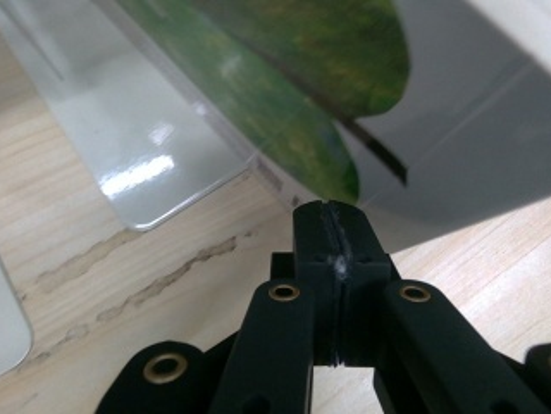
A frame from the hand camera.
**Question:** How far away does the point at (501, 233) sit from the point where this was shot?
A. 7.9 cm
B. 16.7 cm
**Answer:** B

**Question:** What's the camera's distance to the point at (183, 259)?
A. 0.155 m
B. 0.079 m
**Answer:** A

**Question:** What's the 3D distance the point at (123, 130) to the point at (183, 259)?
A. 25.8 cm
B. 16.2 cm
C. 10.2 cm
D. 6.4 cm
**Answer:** D

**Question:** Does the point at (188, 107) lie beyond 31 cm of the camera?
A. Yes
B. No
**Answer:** B

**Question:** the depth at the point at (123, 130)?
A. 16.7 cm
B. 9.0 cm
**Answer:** A

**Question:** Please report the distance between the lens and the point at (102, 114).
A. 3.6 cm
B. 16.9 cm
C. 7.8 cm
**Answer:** B

